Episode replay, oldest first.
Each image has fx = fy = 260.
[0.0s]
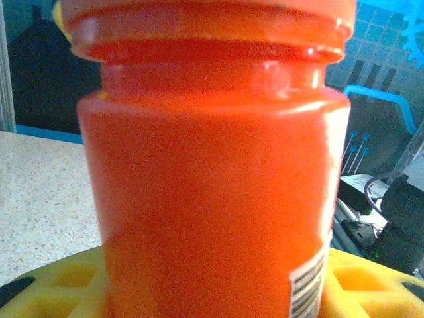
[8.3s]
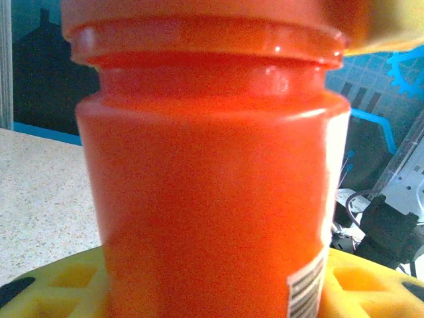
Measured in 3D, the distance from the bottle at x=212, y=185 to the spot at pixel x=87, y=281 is 0.050 metres.
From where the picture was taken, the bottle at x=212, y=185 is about 0.046 metres away.
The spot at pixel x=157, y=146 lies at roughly 0.045 metres from the camera.
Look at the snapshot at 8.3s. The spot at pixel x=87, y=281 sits 0.069 metres from the camera.
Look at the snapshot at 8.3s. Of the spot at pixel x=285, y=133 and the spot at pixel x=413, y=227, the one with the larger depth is the spot at pixel x=413, y=227.
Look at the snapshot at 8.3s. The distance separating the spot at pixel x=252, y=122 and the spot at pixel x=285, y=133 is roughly 0.006 metres.
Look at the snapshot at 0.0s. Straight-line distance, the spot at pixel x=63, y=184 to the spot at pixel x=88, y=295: 0.433 metres.
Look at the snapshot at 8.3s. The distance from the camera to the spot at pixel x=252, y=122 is 0.044 metres.
